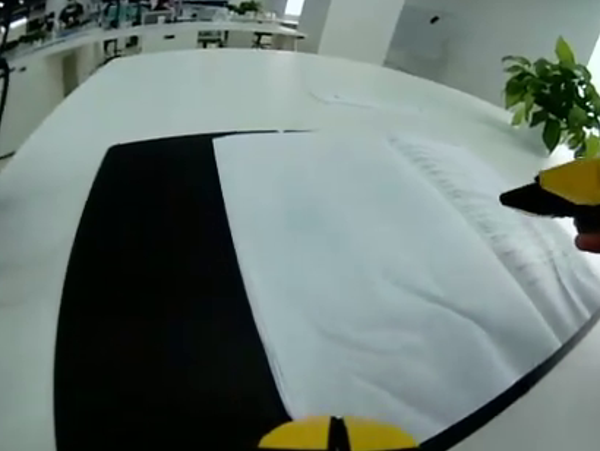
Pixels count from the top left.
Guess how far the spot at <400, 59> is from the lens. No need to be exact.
around 3104 millimeters
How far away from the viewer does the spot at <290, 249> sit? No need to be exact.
around 186 millimeters
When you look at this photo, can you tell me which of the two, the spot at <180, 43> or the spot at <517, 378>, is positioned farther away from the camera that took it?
the spot at <180, 43>
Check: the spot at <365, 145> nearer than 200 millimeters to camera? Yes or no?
no
